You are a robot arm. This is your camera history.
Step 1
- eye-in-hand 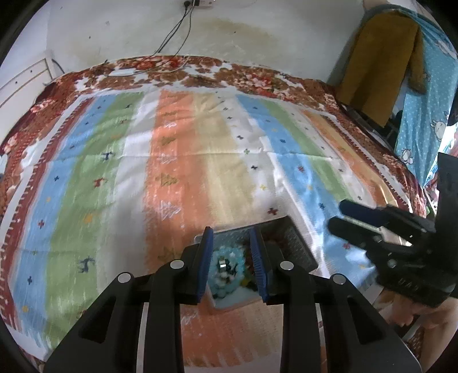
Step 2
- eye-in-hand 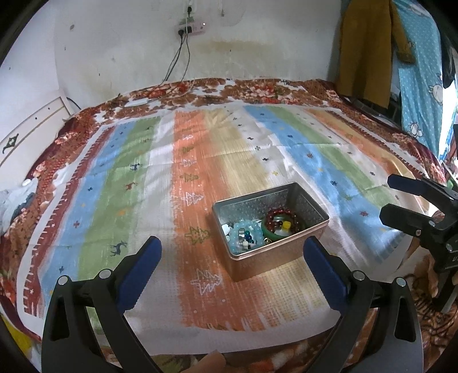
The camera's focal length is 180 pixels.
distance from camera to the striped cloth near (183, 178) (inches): 14.8
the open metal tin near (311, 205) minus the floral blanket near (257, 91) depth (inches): -26.6
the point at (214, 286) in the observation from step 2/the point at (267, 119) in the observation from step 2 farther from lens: point at (267, 119) in the observation from step 2
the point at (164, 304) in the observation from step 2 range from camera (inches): 7.0
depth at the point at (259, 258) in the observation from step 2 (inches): 7.4
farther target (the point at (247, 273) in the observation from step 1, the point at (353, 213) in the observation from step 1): point at (247, 273) in the observation from step 1
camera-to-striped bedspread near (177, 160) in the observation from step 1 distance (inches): 14.1
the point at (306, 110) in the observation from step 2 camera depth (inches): 31.2
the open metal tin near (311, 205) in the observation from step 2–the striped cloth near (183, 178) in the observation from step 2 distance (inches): 10.5
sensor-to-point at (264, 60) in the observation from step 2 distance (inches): 37.3
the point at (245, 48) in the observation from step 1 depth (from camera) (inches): 32.0
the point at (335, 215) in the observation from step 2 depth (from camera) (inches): 11.7
